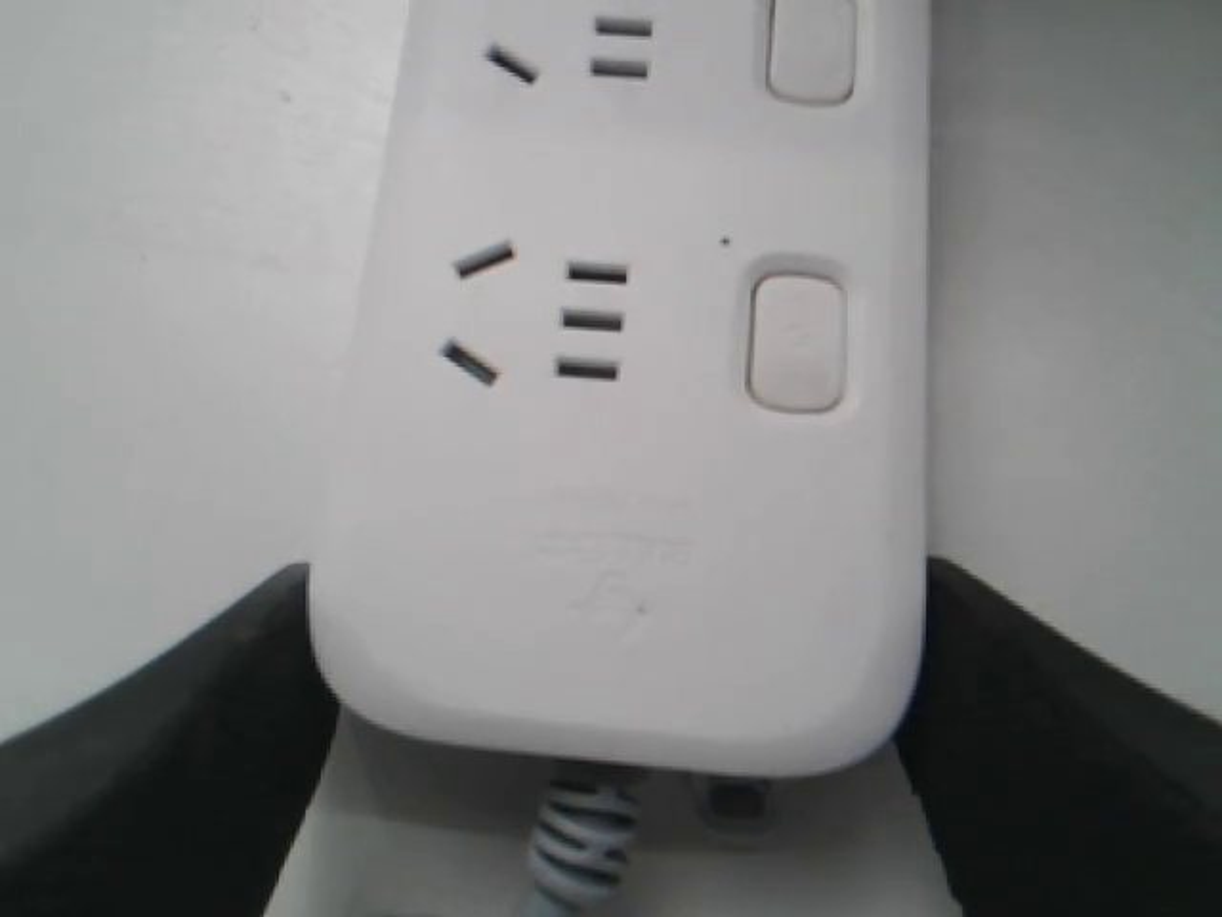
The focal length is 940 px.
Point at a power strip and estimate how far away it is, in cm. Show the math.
Pixel: (631, 478)
Edge pixels: (348, 384), (924, 389)
Size in pixels = sqrt((924 - 348)^2 + (389 - 384)^2) = 576 px
Physical size: about 7.2 cm
Depth = focal length * physical size / size in pixels = 940 * 7.2 / 576 = 11.8 cm
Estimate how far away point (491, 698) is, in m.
0.104
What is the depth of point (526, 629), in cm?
10.6
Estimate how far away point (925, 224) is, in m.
0.124
